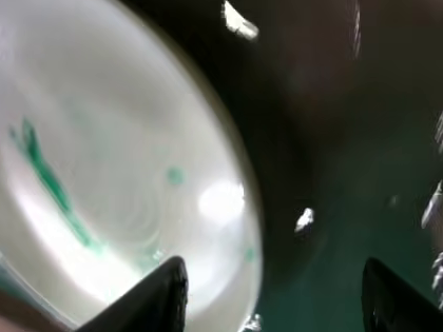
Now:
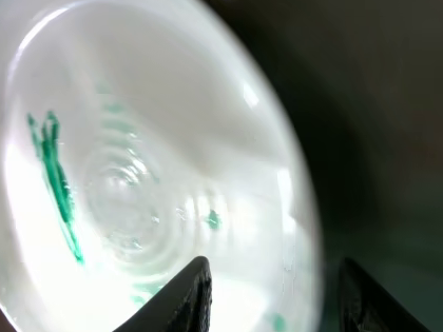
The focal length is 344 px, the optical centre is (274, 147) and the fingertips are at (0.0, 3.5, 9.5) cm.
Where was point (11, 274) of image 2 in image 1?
[45, 275]
